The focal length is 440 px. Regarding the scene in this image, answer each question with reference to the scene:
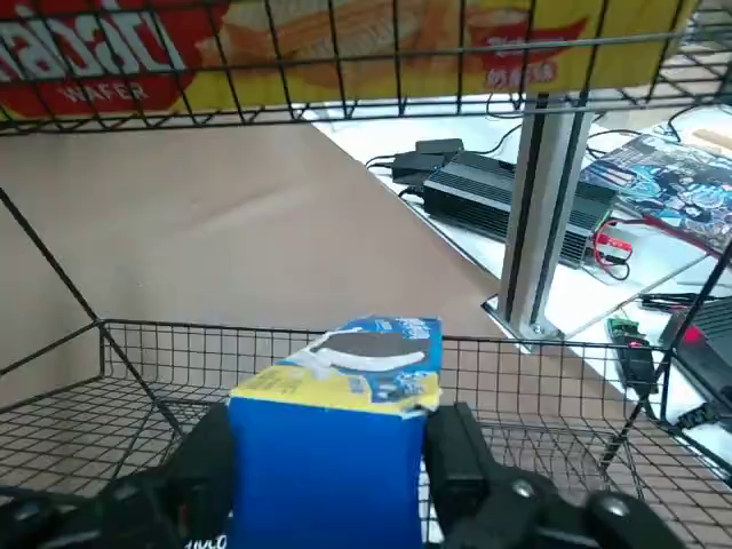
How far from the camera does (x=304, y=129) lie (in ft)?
3.152

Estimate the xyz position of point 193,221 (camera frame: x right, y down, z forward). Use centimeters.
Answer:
(-29.1, -9.6, 73.1)

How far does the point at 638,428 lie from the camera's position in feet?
1.252

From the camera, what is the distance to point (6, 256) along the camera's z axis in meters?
0.709

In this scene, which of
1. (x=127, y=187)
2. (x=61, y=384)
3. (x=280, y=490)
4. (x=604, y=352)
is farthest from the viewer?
(x=127, y=187)

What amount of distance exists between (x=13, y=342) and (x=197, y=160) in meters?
0.480

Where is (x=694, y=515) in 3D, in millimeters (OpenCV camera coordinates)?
(257, 187, 347)

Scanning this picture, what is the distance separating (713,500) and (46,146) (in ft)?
4.384

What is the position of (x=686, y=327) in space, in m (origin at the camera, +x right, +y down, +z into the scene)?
(0.181, 0.028, 0.250)

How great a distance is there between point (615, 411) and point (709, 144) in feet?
1.998

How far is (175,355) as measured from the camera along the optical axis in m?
0.519

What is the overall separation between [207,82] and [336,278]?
1.601 feet

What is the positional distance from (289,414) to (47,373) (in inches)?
21.52

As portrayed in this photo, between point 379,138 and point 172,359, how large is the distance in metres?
0.590

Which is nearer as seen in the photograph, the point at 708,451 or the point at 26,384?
the point at 708,451

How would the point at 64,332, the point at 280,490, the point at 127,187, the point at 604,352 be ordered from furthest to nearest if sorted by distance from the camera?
1. the point at 127,187
2. the point at 64,332
3. the point at 604,352
4. the point at 280,490

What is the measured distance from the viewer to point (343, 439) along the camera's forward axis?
0.114 metres

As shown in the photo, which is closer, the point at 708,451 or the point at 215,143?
the point at 708,451

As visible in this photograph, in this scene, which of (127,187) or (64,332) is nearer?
(64,332)

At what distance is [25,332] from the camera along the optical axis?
1.880 ft

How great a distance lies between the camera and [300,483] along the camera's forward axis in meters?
0.116

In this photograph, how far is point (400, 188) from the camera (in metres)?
0.748

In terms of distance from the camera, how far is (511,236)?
1.415 feet
